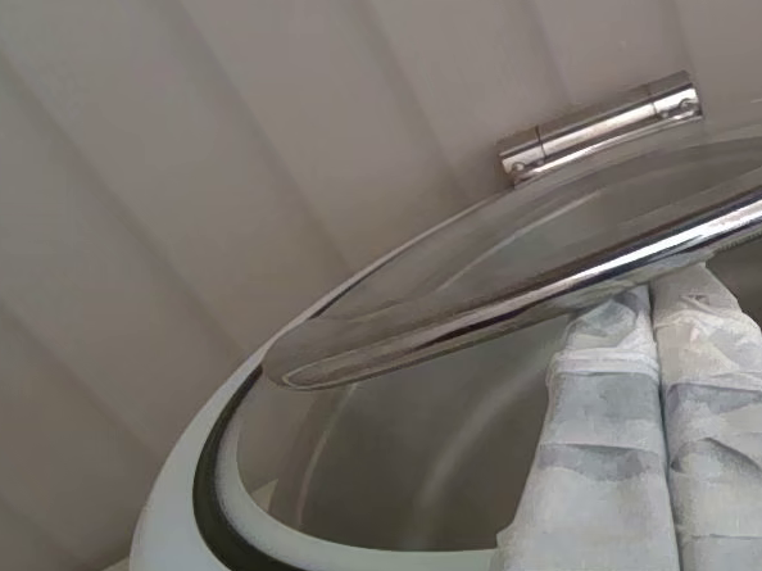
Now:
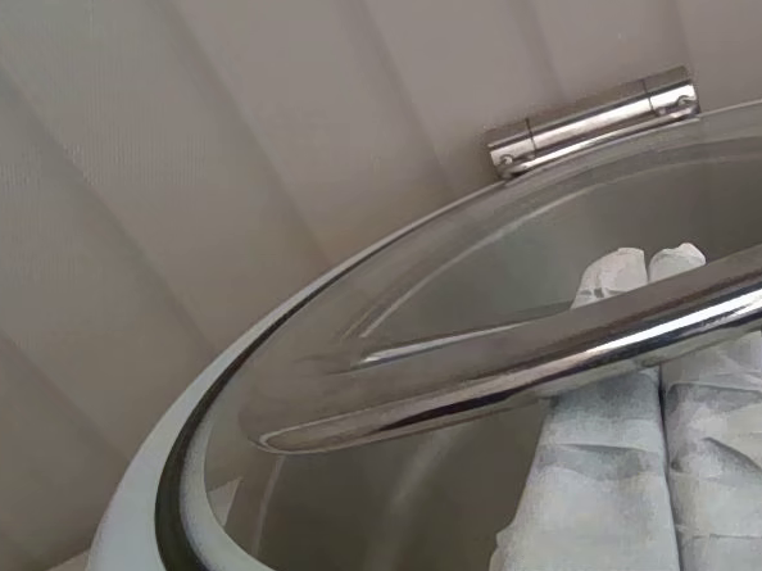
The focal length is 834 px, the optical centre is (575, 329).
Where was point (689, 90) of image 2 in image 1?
[691, 93]
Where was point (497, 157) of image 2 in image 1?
[509, 165]
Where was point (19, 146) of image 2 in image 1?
[56, 167]
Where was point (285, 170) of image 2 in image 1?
[305, 181]
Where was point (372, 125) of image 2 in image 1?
[387, 135]
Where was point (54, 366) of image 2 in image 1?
[92, 375]
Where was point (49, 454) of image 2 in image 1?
[89, 459]
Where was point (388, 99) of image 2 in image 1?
[401, 110]
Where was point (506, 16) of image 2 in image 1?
[511, 26]
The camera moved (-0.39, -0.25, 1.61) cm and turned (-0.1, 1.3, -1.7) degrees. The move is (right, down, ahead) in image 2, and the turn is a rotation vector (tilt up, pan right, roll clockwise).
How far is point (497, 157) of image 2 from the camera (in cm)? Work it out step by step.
Same point in image 1: (509, 165)
Lens distortion: small
Corrected for the turn = (509, 165) rotated by (0.1, -1.3, 1.7) degrees = (495, 161)
Parallax in y = 161 - 157 = 4 px, too small to triangulate
Depth ~ 44.6 cm
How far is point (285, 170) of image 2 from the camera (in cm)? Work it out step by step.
Same point in image 1: (305, 181)
Lens distortion: small
Corrected for the turn = (305, 181) rotated by (0.1, -1.3, 1.7) degrees = (288, 170)
Parallax in x = 288 - 285 = 3 px, too small to triangulate
Depth ~ 42.6 cm
